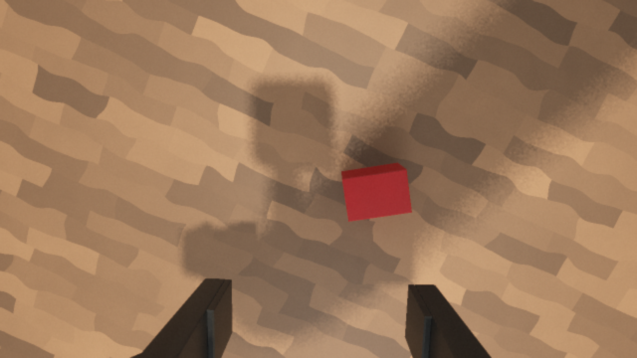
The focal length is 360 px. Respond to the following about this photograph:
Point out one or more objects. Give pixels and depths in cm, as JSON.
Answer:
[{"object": "block", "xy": [376, 192], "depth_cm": 20.8}]

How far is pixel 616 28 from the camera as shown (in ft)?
0.708

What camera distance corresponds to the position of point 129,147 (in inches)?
9.52

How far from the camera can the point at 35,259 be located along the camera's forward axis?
0.849 ft

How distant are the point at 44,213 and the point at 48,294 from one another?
6.1cm

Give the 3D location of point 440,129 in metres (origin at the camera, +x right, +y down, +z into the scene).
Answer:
(0.077, -0.031, 0.231)

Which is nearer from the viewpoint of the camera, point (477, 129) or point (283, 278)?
point (477, 129)

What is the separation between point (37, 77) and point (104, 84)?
44 mm

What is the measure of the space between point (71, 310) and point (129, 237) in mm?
75

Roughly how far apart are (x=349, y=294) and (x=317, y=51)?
163 millimetres

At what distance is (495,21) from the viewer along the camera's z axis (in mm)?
218

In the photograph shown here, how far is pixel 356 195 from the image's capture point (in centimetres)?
20.9

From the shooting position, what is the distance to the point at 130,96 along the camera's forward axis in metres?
0.236

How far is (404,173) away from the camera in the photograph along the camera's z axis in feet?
0.675

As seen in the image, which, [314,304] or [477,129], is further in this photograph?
[314,304]

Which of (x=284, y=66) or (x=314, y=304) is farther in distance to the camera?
(x=314, y=304)

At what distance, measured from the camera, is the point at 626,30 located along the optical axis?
216 millimetres

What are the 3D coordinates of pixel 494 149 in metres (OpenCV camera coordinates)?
(0.111, -0.019, 0.231)
